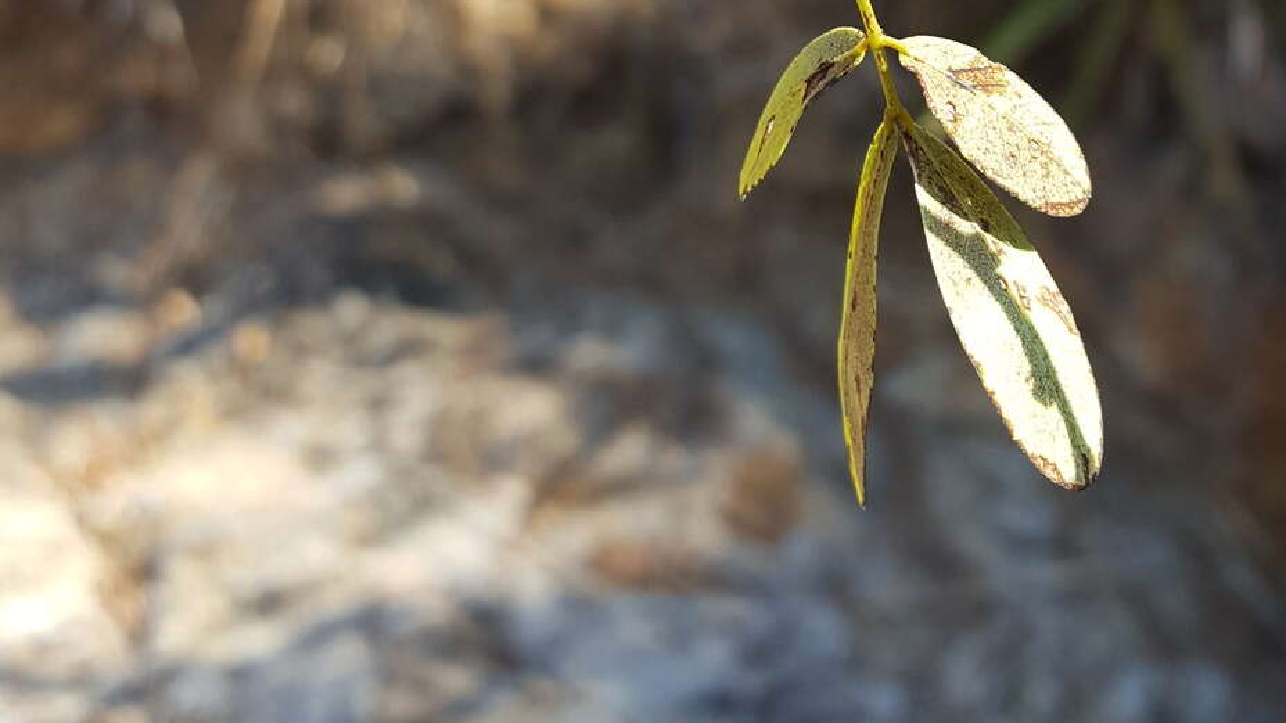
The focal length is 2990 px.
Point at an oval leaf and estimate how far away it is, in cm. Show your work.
Location: (1009, 316)
Endpoints: (916, 123), (1087, 484)
Size in the image = sqrt((1087 - 916)**2 + (484 - 123)**2) = 399 px
Real size ~ 1.9 cm
Depth = focal length * real size / size in the image = 2990 * 1.9 / 399 = 14.2 cm
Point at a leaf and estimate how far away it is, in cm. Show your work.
Location: (862, 297)
Endpoints: (862, 503), (890, 115)
Size in the image = sqrt((890 - 862)**2 + (503 - 115)**2) = 389 px
Real size ~ 1.9 cm
Depth = focal length * real size / size in the image = 2990 * 1.9 / 389 = 14.6 cm
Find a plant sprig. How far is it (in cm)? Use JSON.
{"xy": [949, 202], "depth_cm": 14.6}
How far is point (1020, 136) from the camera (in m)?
0.14
